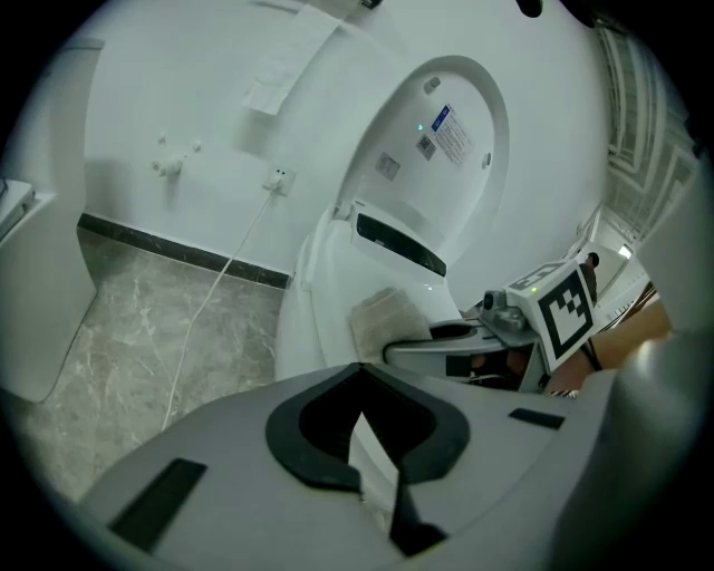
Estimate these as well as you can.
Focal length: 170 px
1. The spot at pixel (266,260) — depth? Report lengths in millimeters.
612
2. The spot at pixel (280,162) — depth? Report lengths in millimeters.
399
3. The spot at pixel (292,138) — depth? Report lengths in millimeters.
361
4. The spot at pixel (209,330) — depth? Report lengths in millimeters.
438
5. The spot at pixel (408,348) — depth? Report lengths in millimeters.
137
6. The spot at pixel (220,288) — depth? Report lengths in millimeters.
557
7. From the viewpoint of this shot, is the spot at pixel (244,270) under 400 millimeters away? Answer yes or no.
no
